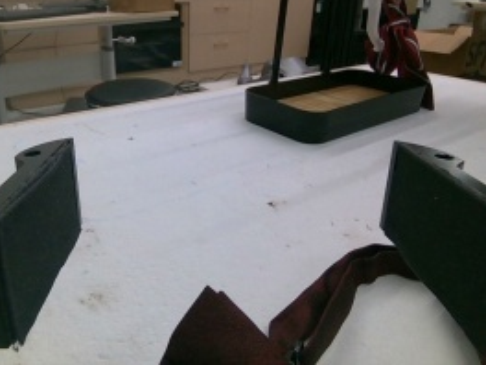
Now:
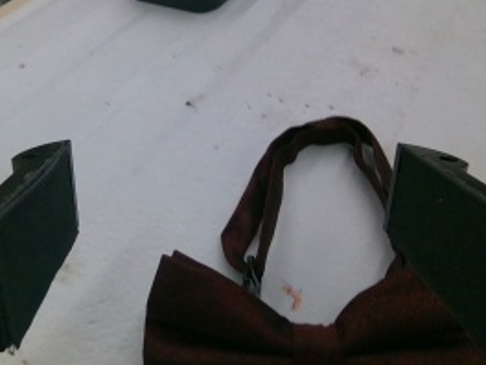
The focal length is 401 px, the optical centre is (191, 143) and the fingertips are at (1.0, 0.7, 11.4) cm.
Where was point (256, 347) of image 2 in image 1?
out of view
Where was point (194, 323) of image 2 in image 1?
out of view
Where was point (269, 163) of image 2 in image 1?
[343, 268]
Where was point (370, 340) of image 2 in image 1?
out of view
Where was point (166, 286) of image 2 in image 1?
[199, 318]
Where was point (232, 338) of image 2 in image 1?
out of view
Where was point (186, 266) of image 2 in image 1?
[227, 305]
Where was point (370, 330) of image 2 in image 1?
out of view
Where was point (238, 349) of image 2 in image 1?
out of view
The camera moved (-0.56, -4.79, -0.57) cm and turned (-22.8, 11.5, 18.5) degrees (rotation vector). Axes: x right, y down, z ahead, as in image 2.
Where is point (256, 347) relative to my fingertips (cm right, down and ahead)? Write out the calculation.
In image 1: out of view, so can't triangulate
Estimated depth ≈ 14.4 cm
Right of the camera = (x − centre x) × depth / focal length = (256 − 191) × 14.4 / 401 = 2.3 cm
Down from the camera = (y − centre y) × depth / focal length = (347 − 143) × 14.4 / 401 = 7.3 cm
From the fingertips = (right, down, depth) − fingertips = (2.3, 7.3, 14.4) − (1.0, 0.7, 11.4) = (1.3, 6.6, 3.0) cm
Between the fingers? no
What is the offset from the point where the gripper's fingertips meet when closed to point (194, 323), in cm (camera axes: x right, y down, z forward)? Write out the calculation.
In image 1: out of view, so can't triangulate
Estimated depth ≈ 14.4 cm
Right of the camera = (x − centre x) × depth / focal length = (194 − 191) × 14.4 / 401 = 0.1 cm
Down from the camera = (y − centre y) × depth / focal length = (323 − 143) × 14.4 / 401 = 6.5 cm
From the fingertips = (right, down, depth) − fingertips = (0.1, 6.5, 14.4) − (1.0, 0.7, 11.4) = (-0.9, 5.8, 3.0) cm
Between the fingers? no
